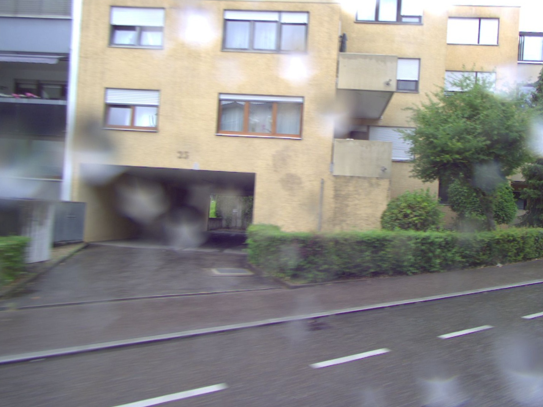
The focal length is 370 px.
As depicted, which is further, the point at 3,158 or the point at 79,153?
the point at 3,158

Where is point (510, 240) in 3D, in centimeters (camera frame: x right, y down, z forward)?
(741, 110, 1103)

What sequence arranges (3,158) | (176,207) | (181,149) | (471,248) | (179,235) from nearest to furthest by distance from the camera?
(471,248) < (181,149) < (3,158) < (179,235) < (176,207)

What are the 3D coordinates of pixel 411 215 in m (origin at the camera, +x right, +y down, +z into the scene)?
(4.03, 0.32, 10.50)

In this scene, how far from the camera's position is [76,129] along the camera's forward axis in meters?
13.6

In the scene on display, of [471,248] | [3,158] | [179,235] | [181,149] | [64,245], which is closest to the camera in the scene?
[471,248]

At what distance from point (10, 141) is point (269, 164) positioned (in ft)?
35.5

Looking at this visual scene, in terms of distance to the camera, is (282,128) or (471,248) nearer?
(471,248)

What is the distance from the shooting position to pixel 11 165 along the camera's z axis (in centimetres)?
1673

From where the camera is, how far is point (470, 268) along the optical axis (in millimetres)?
9970

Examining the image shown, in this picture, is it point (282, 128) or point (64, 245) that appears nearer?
point (64, 245)

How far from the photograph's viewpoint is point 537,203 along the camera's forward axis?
16585 mm

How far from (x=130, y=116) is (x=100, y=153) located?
1.60m

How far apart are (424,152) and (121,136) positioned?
1015 cm

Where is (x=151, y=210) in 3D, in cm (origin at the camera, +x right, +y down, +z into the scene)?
(-599, 37, 1937)

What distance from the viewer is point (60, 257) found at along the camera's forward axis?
9740 millimetres

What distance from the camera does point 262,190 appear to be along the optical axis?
1269 cm

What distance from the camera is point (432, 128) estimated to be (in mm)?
11210

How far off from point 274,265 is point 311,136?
17.9 ft

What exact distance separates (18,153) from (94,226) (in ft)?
14.9

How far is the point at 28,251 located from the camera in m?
8.03

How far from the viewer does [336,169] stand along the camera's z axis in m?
12.4

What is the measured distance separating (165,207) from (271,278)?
543 inches
